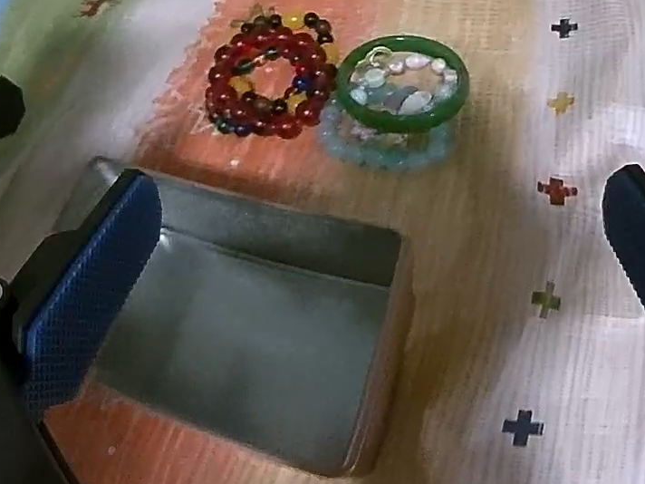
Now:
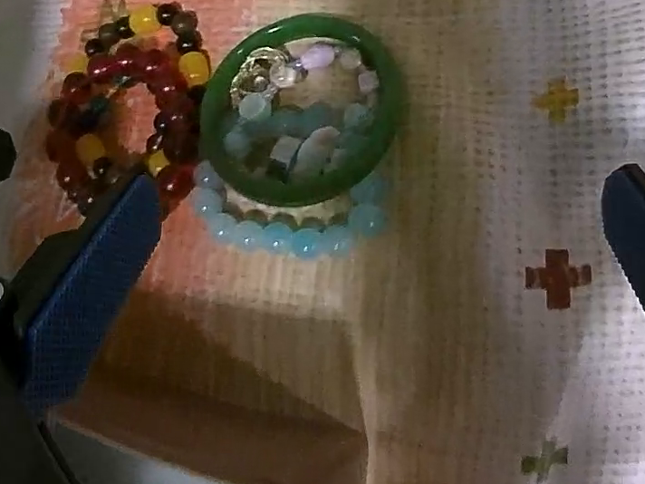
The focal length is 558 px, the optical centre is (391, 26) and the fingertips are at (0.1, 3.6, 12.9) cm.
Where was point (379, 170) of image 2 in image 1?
[449, 123]
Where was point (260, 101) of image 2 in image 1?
[378, 75]
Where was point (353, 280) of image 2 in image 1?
[424, 184]
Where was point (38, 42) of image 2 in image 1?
[189, 20]
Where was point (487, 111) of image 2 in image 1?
[520, 101]
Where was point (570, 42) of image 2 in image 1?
[572, 72]
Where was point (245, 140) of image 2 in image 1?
[365, 95]
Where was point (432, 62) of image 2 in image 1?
[488, 72]
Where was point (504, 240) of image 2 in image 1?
[524, 168]
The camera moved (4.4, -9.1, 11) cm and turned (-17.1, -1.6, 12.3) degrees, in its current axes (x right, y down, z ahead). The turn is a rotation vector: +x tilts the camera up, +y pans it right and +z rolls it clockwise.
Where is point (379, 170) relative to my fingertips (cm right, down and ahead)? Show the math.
Match in image 1: (449, 123)
Lens distortion: small
Corrected for the turn = (449, 123) rotated by (17.1, 1.6, -12.3) degrees = (466, -60)
Shift in y = -60 − 170 = -230 px
Pixels from centre = -60 − 26 = -86 px
Depth = (focal length × move down − pixels from centre × move ahead) / shift = (558 × (-9.1) − (-86) × 11) / (-230) = (-5077.8 − (-946)) / (-230) = -4131.8 / (-230) = 18.0 cm
Right of the camera ≈ -0.4 cm
Down from the camera ≈ 4.8 cm
Offset = (right, down, depth) − fingertips = (-0.4, 4.8, 18.0) − (0.1, 3.6, 12.9) = (-0.5, 1.2, 5.1) cm
Is that point where the fingertips would close? no
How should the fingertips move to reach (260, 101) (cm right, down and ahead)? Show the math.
Match in image 1: (378, 75)
Lens distortion: small
Corrected for the turn = (378, 75) rotated by (17.1, 1.6, -12.3) degrees = (386, -92)
Shift in y = -92 − 101 = -193 px
Pixels from centre = -92 − 26 = -118 px
Depth = (focal length × move down − pixels from centre × move ahead) / shift = (558 × (-9.1) − (-118) × 11) / (-193) = (-5077.8 − (-1298)) / (-193) = -3779.8 / (-193) = 19.6 cm
Right of the camera = (x − centre x) × depth / focal length = (260 − 391) × 19.6 / 558 = -4.6 cm
Down from the camera = (y − centre y) × depth / focal length = (101 − 26) × 19.6 / 558 = 2.6 cm
Offset = (right, down, depth) − fingertips = (-4.6, 2.6, 19.6) − (0.1, 3.6, 12.9) = (-4.7, -1.0, 6.7) cm
Is that point where the fingertips would close? no
